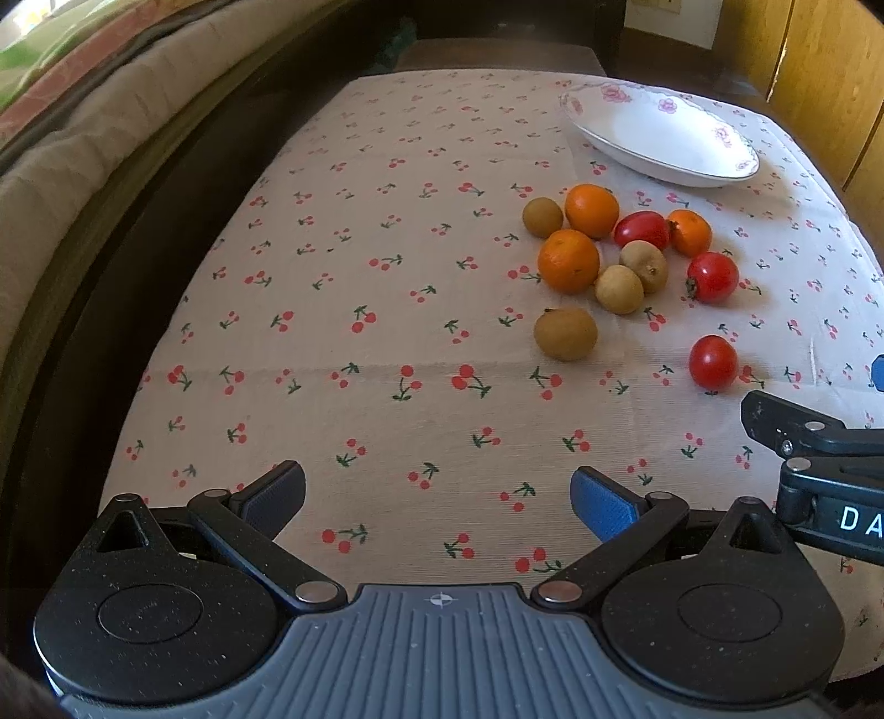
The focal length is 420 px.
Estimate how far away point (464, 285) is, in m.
0.228
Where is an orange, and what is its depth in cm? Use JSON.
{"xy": [569, 255], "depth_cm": 20.1}
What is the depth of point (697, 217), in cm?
22.0
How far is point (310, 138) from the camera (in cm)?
33.2
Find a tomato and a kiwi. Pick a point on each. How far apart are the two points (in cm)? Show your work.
Tomato: at (713, 358), depth ≈ 17.0 cm
Kiwi: at (566, 333), depth ≈ 18.5 cm
Gap in the image plane ≈ 7.6 cm
Depth gap = 18.5 - 17.0 = 1.5 cm
Total distance = √(gap in the image plane² + depth gap²) = √(7.6² + 1.5²) = 7.7 cm
